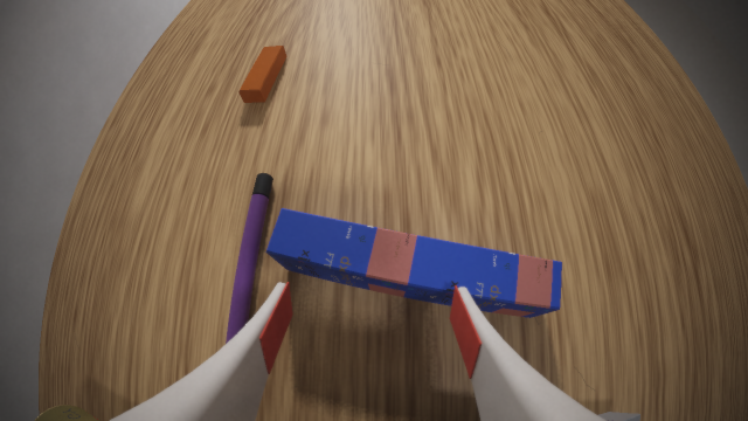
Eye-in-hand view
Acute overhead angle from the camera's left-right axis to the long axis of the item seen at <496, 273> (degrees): 13°
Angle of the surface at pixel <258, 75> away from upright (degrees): 89°
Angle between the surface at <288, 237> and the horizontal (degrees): 0°
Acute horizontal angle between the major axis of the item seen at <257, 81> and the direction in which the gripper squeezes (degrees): 84°
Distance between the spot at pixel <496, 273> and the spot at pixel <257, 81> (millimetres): 192 mm
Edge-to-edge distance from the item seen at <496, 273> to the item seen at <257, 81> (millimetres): 106 mm
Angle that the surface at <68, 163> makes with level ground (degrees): 90°
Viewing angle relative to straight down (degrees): 25°
